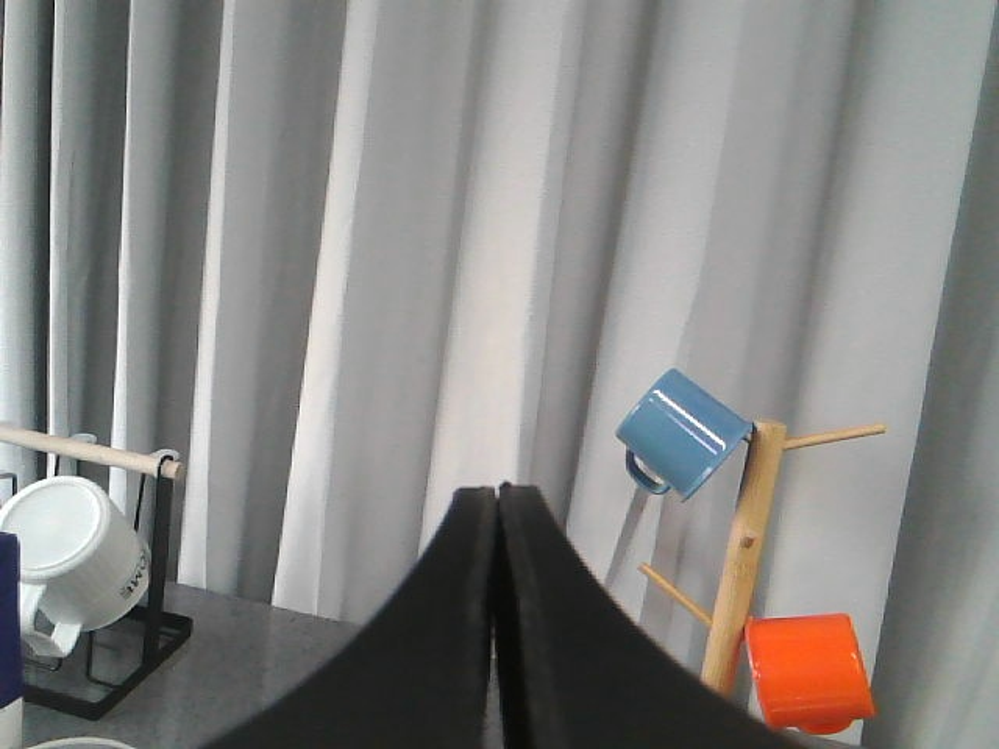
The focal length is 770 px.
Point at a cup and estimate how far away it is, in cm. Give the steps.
Position in the image: (678, 433)
Edges: (638, 403), (714, 471)
Apparent size = sqrt((714 - 638)^2 + (471 - 403)^2) = 102 px
True size: about 6.6 cm
Distance from the camera = focal length * true size / apparent size = 770 * 6.6 / 102 = 49.8 cm
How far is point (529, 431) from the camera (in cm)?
69.2
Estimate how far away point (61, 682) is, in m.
0.582
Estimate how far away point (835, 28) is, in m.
0.610
